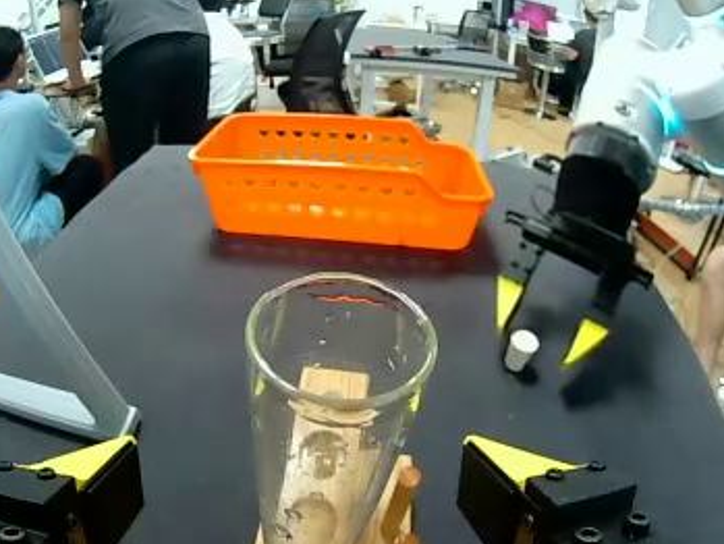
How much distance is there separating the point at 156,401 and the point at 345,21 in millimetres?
1408

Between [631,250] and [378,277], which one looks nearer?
[631,250]

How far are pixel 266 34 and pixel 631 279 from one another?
2332mm

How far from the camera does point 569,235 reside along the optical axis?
1.074ft

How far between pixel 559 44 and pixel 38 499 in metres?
4.761

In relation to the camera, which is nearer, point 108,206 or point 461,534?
point 461,534

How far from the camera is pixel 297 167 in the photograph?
38.2 centimetres

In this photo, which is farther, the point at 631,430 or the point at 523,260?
the point at 523,260

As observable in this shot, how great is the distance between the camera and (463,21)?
399.1cm

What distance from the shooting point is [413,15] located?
3.190 meters

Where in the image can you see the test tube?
(339, 387)

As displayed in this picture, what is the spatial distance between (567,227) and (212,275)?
0.309 m

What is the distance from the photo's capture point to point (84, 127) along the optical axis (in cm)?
226.8

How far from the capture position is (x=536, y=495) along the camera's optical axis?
68mm

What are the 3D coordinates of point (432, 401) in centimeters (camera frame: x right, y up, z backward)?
(5.0, -8.8, -29.3)

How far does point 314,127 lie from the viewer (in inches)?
20.03

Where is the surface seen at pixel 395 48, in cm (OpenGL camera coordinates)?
(16.0, 90.2, -163.0)

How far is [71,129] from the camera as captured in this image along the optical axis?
7.180 feet
